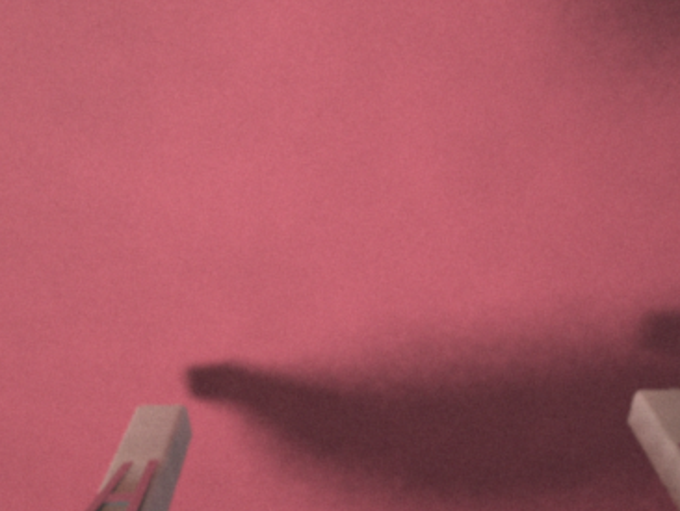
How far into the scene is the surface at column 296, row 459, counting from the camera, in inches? I'd estimate 6.0 inches.
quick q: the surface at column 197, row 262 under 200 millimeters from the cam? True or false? True.
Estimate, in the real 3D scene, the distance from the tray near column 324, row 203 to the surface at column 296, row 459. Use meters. They're about 0.071 meters apart.
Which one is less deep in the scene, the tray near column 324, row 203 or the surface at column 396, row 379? The tray near column 324, row 203.
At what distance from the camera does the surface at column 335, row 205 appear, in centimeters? The depth is 12.0 centimeters.
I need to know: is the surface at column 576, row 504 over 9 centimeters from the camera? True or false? True.
